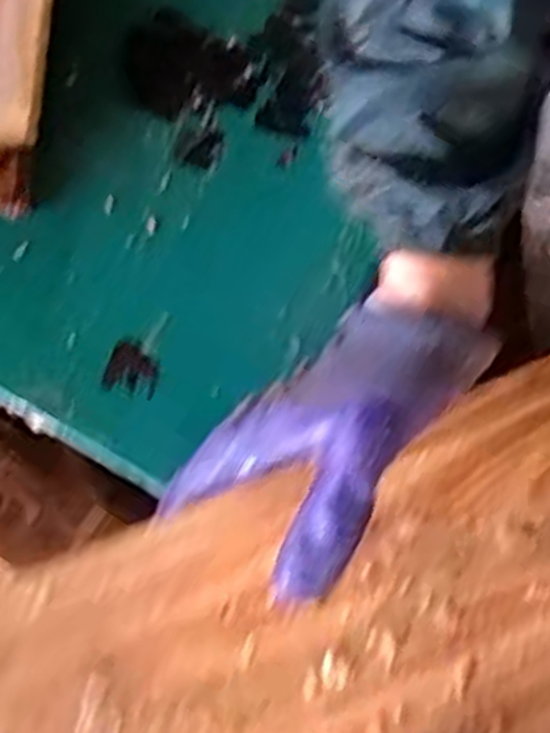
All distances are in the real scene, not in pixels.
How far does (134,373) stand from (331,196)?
0.159 metres

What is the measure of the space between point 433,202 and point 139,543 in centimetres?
19.5

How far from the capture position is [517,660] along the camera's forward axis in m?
0.412

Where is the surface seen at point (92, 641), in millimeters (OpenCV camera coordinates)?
(-76, 113, 419)

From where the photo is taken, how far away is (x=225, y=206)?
58.0 cm

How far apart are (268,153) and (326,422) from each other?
0.252 m

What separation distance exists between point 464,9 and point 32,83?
292mm

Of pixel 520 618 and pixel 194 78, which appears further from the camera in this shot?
pixel 194 78

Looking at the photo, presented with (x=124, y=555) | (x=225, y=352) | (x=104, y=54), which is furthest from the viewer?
(x=104, y=54)

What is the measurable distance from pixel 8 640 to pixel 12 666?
10 mm

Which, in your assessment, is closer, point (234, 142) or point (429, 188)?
point (429, 188)

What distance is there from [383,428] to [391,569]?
0.238ft

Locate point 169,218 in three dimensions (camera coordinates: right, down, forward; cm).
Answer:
(-6.5, -9.2, 58.0)

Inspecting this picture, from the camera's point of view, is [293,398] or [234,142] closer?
[293,398]

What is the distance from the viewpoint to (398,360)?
0.393 metres

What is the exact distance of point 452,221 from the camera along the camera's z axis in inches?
15.53

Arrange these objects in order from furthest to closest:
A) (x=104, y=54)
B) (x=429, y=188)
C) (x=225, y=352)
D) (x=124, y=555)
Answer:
(x=104, y=54) → (x=225, y=352) → (x=124, y=555) → (x=429, y=188)

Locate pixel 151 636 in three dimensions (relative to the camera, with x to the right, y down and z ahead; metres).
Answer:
(-0.052, 0.111, 0.420)

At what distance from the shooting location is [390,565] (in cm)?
42.3

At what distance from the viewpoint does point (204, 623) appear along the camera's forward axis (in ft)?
1.380

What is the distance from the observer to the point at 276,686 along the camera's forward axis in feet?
1.354

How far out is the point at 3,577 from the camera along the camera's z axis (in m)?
0.654

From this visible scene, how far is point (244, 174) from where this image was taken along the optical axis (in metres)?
0.584
